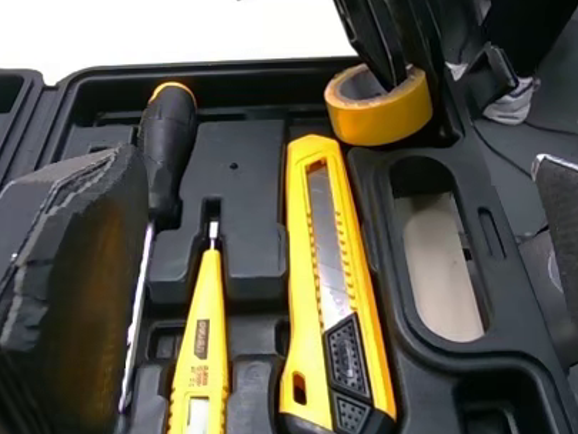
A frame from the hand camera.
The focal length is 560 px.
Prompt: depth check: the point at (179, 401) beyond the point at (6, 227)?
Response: yes

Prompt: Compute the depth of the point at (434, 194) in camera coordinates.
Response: approx. 9.5 inches

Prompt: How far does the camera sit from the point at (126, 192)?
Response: approx. 3.3 inches

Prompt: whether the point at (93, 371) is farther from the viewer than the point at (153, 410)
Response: no

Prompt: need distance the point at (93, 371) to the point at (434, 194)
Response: approx. 7.6 inches

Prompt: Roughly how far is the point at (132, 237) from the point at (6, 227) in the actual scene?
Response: approx. 1.0 inches

